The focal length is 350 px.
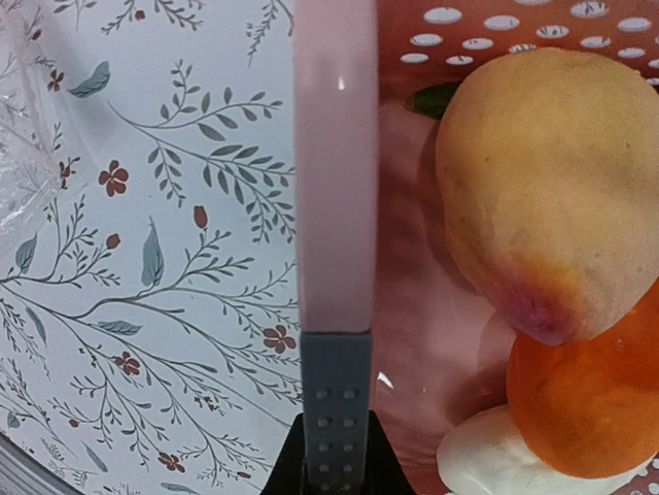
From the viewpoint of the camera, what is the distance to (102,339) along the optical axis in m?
0.156

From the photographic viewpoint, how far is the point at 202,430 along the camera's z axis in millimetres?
165

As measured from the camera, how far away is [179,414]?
6.43 inches

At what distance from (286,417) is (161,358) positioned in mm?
69

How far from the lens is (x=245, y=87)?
126 millimetres

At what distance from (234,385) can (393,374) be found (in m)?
0.076

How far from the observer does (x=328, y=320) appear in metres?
0.052

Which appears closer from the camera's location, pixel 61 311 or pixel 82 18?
pixel 82 18

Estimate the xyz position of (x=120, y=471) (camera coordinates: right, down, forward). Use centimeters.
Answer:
(-14.9, 16.0, 18.1)

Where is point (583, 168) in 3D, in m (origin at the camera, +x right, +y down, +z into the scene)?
(0.064, -0.019, 0.072)

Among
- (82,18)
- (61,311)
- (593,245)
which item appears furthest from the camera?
(61,311)

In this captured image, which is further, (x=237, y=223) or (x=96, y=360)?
(x=96, y=360)

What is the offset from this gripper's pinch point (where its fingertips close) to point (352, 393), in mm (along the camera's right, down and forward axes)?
(2, -28, -38)

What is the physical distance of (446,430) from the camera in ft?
0.502

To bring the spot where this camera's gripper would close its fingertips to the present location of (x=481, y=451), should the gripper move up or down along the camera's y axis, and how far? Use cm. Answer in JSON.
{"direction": "down", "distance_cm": 3.4}

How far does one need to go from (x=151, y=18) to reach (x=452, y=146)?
0.139 meters

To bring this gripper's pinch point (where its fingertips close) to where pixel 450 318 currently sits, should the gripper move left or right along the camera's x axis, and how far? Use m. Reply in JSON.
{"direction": "right", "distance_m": 0.048}

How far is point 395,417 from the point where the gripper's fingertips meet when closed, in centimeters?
7.2

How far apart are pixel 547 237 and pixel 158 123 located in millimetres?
148

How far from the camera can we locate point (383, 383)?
149 millimetres

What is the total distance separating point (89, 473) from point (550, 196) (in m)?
0.328

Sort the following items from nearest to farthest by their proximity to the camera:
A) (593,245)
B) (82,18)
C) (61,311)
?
(593,245)
(82,18)
(61,311)

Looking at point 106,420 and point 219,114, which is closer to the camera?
point 219,114

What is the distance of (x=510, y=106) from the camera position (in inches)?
3.14

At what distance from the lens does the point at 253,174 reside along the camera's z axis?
0.440 ft

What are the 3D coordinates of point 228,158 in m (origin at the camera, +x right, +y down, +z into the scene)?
(-0.041, -0.035, 0.133)

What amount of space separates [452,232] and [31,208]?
20.5 cm
